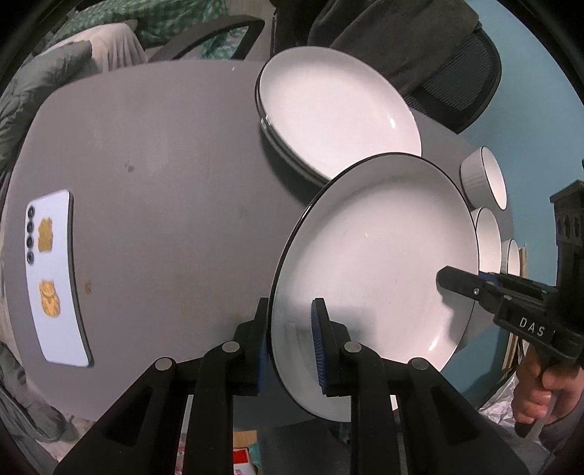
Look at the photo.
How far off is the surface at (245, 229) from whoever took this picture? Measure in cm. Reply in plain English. Measured from the camera, the surface at (245, 229) is 16.5 centimeters away.
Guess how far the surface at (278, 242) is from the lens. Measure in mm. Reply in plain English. The surface at (278, 242) sits 172 millimeters from the camera.
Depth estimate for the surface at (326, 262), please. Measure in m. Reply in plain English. Relative to the camera, the surface at (326, 262) sits at a depth of 0.130 meters.
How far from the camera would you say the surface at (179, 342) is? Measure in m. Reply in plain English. The distance between the lens and the surface at (179, 342) is 0.142 meters.
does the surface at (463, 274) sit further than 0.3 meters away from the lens nope
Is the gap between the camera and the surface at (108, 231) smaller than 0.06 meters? nope
